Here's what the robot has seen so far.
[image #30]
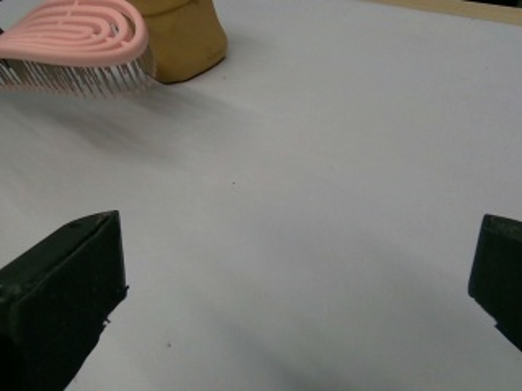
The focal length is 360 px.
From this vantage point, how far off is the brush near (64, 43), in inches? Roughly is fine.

8

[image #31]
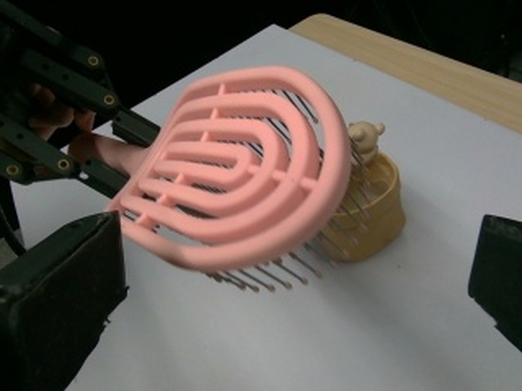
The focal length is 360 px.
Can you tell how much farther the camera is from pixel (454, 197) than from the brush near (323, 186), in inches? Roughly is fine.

9

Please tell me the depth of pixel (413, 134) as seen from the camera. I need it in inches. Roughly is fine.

15

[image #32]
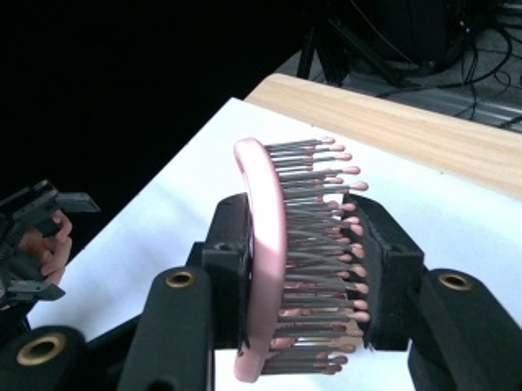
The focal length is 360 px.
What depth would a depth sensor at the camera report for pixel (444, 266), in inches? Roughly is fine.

13

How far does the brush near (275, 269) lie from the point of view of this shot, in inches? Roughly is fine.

3

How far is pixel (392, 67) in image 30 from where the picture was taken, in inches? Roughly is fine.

11

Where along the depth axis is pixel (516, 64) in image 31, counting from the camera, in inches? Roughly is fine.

55

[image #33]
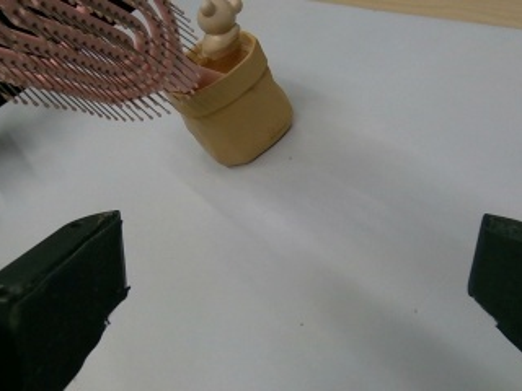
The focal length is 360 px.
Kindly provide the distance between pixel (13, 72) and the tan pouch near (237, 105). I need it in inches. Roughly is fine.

5

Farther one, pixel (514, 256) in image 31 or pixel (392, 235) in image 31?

pixel (392, 235) in image 31

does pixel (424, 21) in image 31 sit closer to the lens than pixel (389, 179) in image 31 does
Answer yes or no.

no

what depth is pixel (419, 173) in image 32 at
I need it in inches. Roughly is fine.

16

